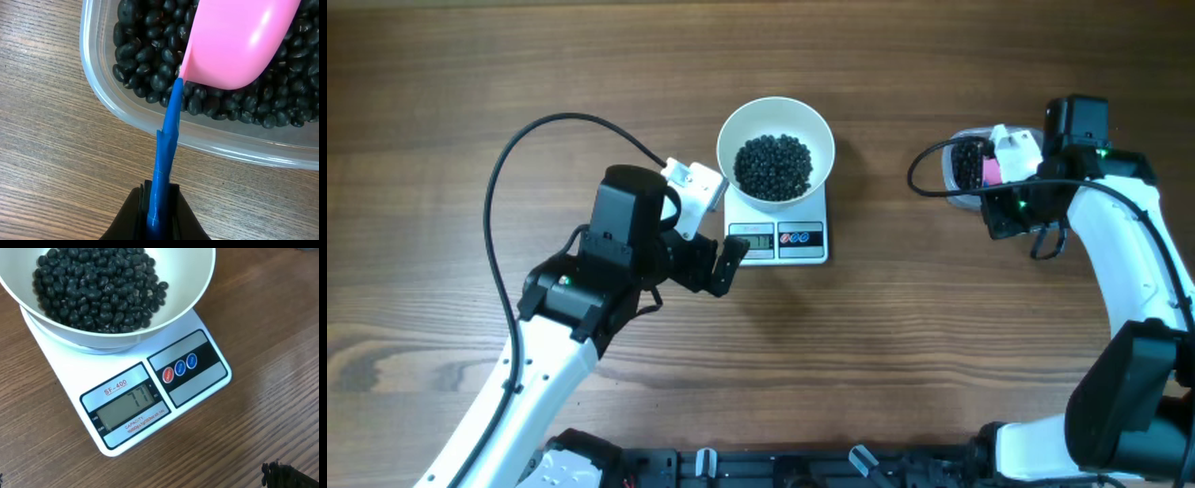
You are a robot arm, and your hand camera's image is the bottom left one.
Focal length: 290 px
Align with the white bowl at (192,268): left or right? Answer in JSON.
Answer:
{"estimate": "right"}
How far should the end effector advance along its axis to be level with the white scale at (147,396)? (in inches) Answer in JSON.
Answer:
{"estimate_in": 6.3}
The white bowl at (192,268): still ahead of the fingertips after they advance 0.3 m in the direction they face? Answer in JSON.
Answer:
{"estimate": false}
